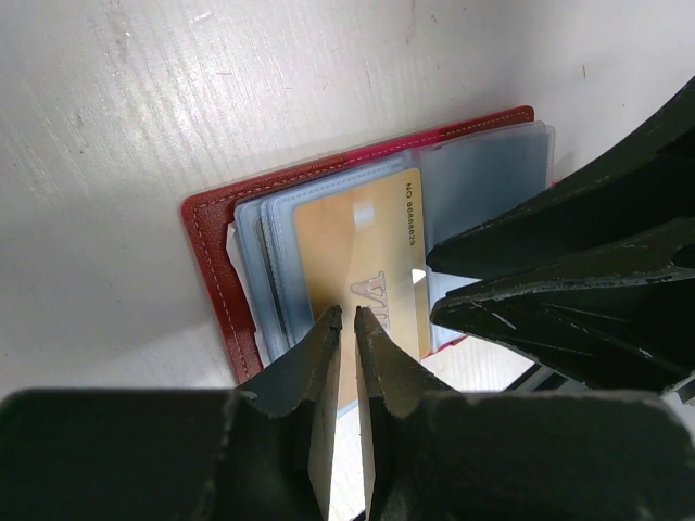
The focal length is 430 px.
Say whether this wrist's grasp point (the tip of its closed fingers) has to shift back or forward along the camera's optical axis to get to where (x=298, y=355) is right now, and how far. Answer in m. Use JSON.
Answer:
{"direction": "back", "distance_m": 0.051}

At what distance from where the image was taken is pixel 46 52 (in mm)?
96

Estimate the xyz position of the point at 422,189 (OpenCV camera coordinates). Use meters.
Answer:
(0.028, -0.030, 0.163)

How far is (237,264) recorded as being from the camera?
0.438 ft

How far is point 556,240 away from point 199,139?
5.13 inches

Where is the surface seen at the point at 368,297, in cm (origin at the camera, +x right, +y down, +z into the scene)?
(0.7, 1.1, 16.0)

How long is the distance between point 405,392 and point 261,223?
0.08 m

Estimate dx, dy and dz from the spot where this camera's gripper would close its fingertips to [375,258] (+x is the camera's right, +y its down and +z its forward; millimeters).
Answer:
(11, -20, 7)

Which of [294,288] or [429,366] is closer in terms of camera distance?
[294,288]

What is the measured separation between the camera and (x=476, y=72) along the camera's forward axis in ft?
0.56

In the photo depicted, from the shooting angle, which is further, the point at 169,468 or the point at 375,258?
the point at 375,258

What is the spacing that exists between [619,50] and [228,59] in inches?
8.44

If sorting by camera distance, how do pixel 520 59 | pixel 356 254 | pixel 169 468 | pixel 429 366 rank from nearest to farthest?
pixel 169 468 → pixel 356 254 → pixel 520 59 → pixel 429 366

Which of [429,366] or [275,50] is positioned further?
[429,366]

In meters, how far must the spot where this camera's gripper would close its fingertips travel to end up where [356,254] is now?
0.02

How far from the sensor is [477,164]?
6.96 inches

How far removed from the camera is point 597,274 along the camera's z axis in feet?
0.41

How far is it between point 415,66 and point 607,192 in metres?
0.08

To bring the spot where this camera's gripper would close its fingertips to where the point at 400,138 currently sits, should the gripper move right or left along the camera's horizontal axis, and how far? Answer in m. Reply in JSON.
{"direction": "right", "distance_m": 0.021}

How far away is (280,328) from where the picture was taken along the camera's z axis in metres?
0.14

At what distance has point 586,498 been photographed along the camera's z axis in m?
0.03

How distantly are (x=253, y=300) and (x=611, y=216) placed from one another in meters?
0.13

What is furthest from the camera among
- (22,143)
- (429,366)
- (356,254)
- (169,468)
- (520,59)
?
(429,366)

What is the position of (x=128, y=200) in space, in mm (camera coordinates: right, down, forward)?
(-60, -18, 115)

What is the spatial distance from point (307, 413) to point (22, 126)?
93mm

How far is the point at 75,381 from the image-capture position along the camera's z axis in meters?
0.12

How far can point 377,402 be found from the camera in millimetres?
72
